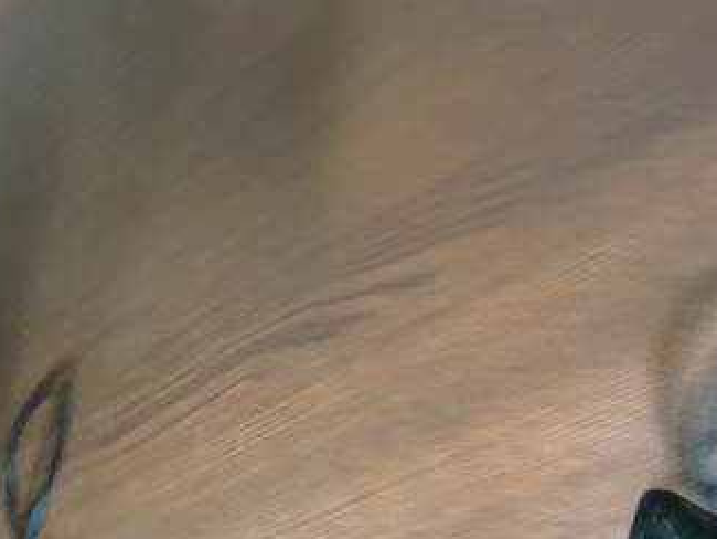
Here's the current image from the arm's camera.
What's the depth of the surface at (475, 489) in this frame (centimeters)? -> 31.9
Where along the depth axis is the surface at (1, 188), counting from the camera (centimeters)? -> 42.1
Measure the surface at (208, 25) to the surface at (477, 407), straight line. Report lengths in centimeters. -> 22.8
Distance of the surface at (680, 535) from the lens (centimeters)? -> 8.8
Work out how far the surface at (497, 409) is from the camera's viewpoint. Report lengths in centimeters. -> 31.4
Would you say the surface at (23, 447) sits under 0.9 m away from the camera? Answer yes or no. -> Yes
